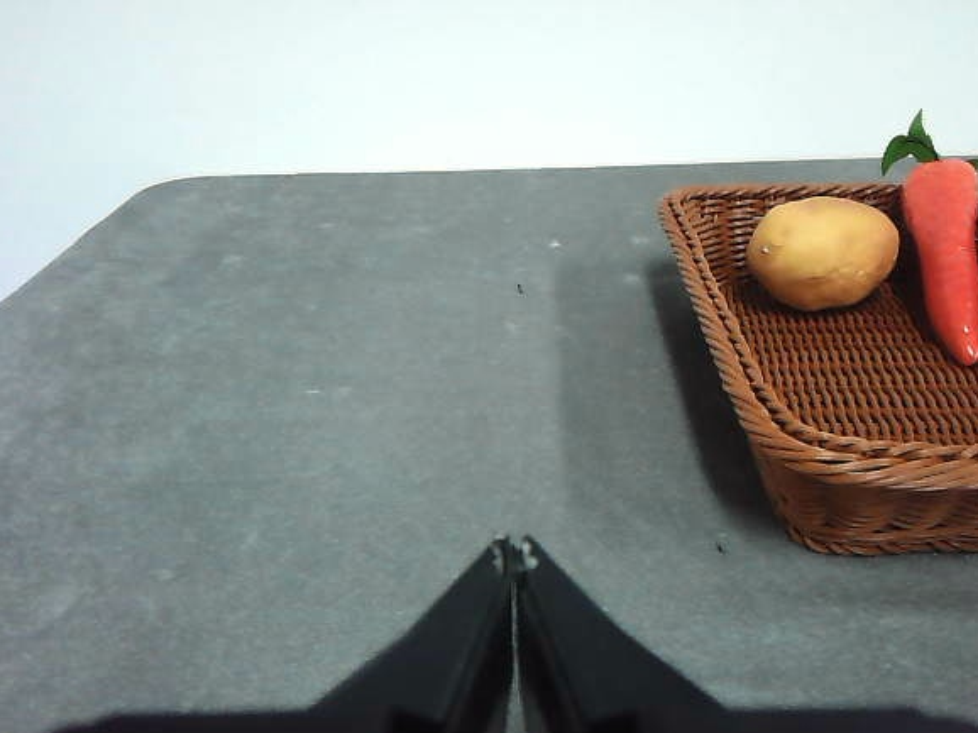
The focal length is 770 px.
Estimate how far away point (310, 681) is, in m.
0.253
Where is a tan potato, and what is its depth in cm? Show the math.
Position in the image: (818, 253)
Edges: (747, 253), (895, 253)
Size in pixels = 895 - 747 = 148 px
Real size ≈ 8.0 cm
Depth = focal length × real size / size in pixels = 770 × 8.0 / 148 = 41.6 cm
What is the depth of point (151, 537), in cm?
31.1
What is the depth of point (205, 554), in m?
0.302
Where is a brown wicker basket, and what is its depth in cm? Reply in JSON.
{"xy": [894, 449], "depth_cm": 24.4}
